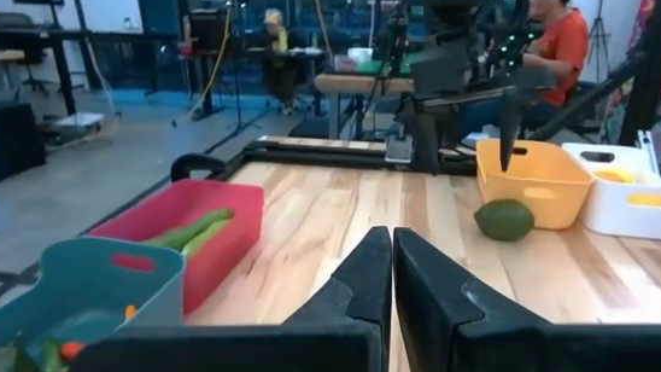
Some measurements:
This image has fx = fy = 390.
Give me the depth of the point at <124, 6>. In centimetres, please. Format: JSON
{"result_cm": 390.0}
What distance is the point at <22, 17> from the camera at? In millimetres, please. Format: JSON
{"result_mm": 3309}
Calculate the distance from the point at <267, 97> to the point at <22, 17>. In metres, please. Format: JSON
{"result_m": 2.120}
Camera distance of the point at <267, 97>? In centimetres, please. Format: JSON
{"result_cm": 429.4}
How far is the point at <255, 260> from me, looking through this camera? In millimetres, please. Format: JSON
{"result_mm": 480}
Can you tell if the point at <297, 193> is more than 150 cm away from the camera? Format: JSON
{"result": false}
